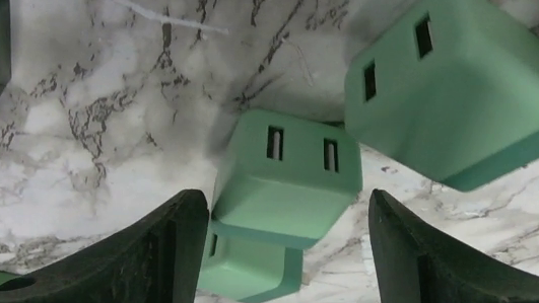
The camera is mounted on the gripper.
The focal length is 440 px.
(1) Would a straight approach by the gripper miss the teal plug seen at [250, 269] by more than 36 mm? Answer yes or no.
Solution: yes
(2) Would the green socket strip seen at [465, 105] be to the right of the fingers in this picture? Answer yes or no.
Solution: yes
(3) The green socket strip is fixed in place. Closer to the camera or farther from it: which way does the teal plug have to go to reach it?
Solution: closer
(4) In the image, is the teal plug up or down from the green socket strip?
Solution: down
